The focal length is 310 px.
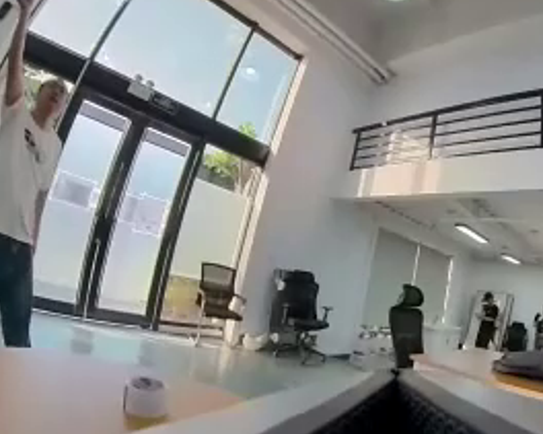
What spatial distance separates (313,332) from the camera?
467.1cm

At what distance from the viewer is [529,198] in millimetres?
2591

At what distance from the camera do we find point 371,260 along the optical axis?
5403 mm

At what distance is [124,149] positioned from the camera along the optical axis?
12.805ft

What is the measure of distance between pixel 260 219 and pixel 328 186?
1292 mm

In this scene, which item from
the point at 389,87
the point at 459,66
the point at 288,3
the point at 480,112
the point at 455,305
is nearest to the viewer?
the point at 480,112

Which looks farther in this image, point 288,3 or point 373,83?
point 373,83

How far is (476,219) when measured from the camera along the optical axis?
3864 millimetres

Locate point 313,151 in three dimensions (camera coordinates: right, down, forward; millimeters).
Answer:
(627, -1039, 4857)

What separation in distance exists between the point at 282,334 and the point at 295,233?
1.46 metres

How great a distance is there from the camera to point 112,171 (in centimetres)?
383.9

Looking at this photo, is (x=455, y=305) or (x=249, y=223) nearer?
(x=249, y=223)

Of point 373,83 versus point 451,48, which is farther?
point 373,83

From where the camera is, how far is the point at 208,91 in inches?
173.20

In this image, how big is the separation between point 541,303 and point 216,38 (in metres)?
7.39

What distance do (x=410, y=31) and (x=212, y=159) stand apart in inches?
156.49

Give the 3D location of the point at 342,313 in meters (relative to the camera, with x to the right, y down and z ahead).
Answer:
(1.125, 1.642, 5.032)

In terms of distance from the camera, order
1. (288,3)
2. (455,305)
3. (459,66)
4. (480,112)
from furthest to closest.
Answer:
(455,305) > (288,3) > (459,66) > (480,112)

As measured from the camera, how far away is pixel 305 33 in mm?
4745

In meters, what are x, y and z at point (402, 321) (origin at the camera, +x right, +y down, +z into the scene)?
(0.963, 0.828, 2.170)

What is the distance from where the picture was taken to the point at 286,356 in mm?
3997

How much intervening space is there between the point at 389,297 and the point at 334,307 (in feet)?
4.63

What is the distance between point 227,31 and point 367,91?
263.2cm
